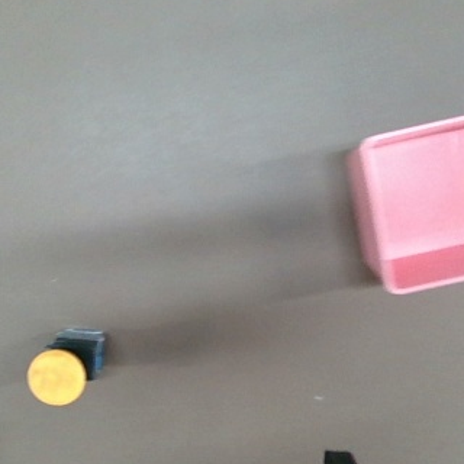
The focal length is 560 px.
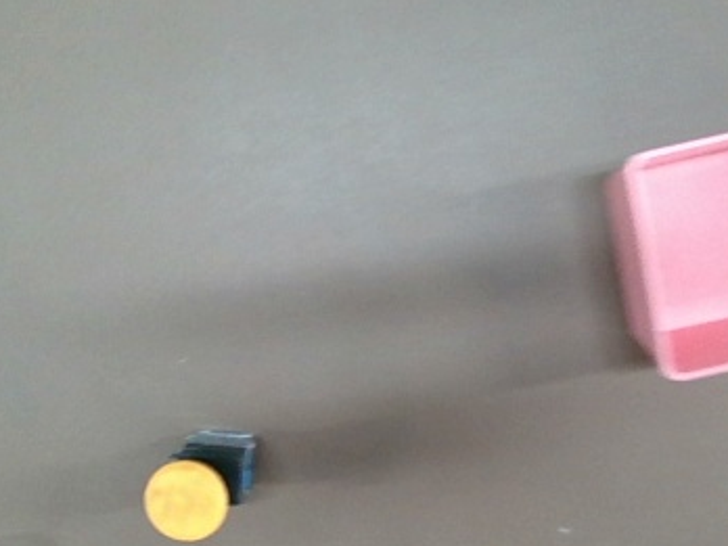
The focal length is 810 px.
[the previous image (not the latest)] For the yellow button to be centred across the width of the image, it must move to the right.
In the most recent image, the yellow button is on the left.
